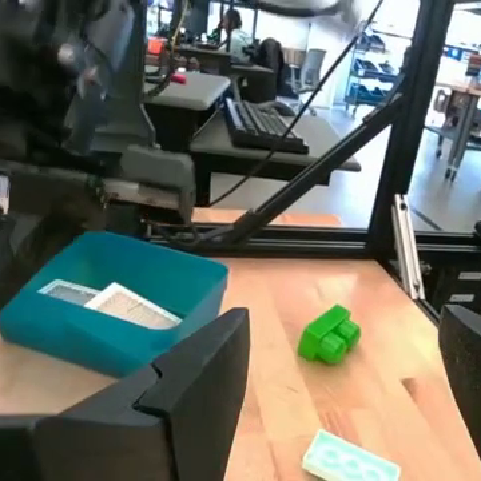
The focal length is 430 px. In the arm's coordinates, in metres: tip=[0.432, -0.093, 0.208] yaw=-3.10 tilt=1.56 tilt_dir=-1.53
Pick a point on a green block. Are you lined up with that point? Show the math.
Green block: pixel (332, 333)
Spot straight below the gripper: below the picture
Gap right in the picture ≈ 0.044 m
Gap up in the picture ≈ 0.266 m
Picture right, in the arm's axes = (cos(yaw), sin(yaw)) = (cos(-3.10), sin(-3.10)) = (-0.999, -0.042)
Picture up, in the arm's axes = (-sin(yaw), cos(yaw)) = (0.042, -0.999)
Move = gap right × picture right + gap up × picture up = 0.044 × (-0.999, -0.042) + 0.266 × (0.042, -0.999) = (-0.033, -0.268) m
New position = tip + move = (0.432, -0.093) + (-0.033, -0.268) = (0.399, -0.361) m
Distance to move = √((-0.033)² + (-0.268)²) = 0.270 m
Lined up (within 0.02 m)? 0.270 ≥ 0.02, so no
